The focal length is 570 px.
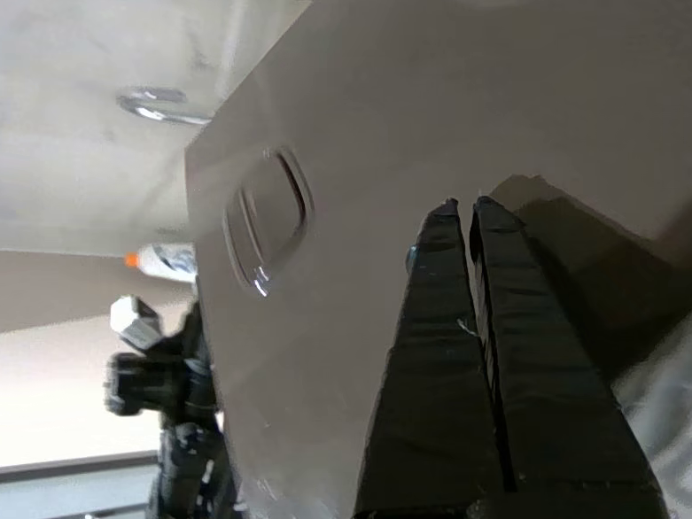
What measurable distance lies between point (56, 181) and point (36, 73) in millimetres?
223

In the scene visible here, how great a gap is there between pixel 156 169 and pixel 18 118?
25.9 centimetres

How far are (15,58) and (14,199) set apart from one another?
0.964ft

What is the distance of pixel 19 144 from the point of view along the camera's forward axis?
47.01 inches

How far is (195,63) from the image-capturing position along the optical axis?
3.903 feet

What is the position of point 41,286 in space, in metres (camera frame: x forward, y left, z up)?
(1.221, 0.595, -0.052)

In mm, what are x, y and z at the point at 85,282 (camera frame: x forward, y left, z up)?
(1255, 527, -47)

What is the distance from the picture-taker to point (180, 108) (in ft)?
4.038

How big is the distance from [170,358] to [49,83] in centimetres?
78.0

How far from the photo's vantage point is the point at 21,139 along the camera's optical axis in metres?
1.190

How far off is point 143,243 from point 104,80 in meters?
0.382

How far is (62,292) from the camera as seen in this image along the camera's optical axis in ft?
3.999

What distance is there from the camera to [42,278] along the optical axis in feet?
4.063

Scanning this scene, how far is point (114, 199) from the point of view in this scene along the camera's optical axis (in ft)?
4.300

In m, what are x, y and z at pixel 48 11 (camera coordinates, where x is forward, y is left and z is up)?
(1.073, 0.519, 0.440)

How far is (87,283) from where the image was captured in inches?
49.29

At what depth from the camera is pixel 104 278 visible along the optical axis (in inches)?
50.21

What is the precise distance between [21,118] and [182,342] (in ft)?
2.610
